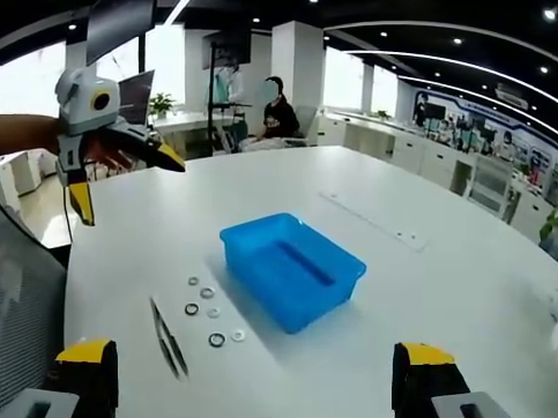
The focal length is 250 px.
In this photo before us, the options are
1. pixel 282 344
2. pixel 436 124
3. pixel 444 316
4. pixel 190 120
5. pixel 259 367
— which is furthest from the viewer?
pixel 436 124

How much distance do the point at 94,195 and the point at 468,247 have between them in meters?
0.974

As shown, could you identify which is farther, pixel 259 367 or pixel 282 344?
pixel 282 344

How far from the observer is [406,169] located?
7.739 ft

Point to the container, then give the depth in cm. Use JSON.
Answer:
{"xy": [294, 269], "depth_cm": 34.3}

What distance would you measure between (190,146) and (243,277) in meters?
2.461

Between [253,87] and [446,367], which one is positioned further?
[253,87]

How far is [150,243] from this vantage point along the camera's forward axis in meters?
0.373

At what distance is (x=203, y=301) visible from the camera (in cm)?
27.4

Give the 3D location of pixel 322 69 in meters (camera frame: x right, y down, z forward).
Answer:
(0.861, -2.635, 4.029)

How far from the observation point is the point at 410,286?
0.325 meters

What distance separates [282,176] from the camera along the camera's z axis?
71.6 centimetres

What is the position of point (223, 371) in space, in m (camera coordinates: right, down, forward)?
(-0.052, 0.156, 0.193)

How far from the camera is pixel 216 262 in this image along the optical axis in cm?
34.5

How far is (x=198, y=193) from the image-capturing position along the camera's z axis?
0.571 meters

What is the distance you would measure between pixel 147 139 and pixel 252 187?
35.2 cm

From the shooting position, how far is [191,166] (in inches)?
30.26

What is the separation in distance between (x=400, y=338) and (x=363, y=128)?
323.0 centimetres
